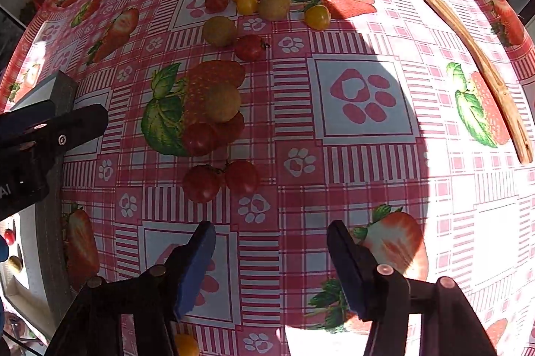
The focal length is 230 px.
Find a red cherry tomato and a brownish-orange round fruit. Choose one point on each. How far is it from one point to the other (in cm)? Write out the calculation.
Red cherry tomato: at (241, 178), depth ≈ 12.9 cm
Brownish-orange round fruit: at (187, 347), depth ≈ 11.0 cm
Offset in the image plane ≈ 11.9 cm
Depth offset = 12.9 - 11.0 = 1.9 cm
Total distance = √(offset in the image plane² + depth offset²) = √(11.9² + 1.9²) = 12.1 cm
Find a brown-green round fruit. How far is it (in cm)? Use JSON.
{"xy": [275, 5], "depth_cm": 14.8}
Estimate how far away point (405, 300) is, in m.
0.055
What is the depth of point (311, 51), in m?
0.157
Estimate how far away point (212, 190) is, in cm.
12.9
